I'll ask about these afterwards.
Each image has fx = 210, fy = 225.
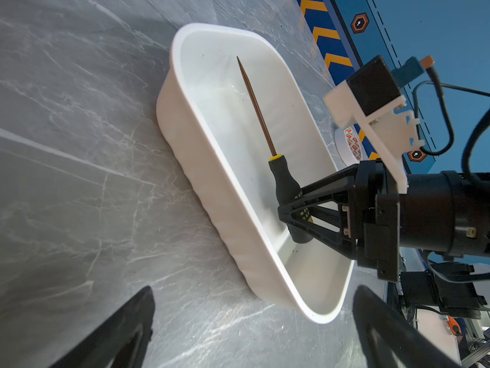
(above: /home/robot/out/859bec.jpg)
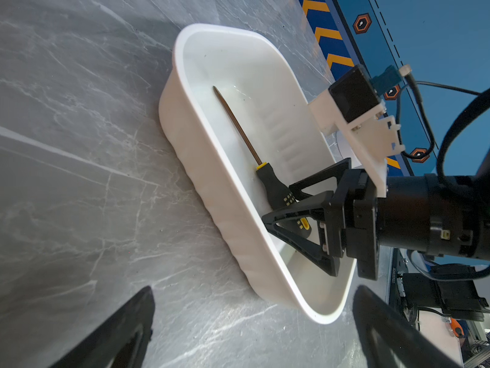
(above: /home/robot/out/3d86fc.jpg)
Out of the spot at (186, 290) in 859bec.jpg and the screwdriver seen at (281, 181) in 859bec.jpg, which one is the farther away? The screwdriver seen at (281, 181) in 859bec.jpg is further.
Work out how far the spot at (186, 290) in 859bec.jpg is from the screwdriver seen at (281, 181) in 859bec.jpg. Roughly 12.8cm in a straight line.
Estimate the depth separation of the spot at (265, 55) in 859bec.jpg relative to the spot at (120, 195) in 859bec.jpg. by 7.6cm
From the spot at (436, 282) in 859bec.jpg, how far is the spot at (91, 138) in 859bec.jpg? About 58.5cm apart.
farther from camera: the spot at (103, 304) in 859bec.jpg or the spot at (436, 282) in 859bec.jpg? The spot at (436, 282) in 859bec.jpg lies farther out.
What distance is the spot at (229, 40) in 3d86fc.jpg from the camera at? Approximately 18.5cm.
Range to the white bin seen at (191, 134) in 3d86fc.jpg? Close to 15.0cm.
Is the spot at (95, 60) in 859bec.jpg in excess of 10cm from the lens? yes
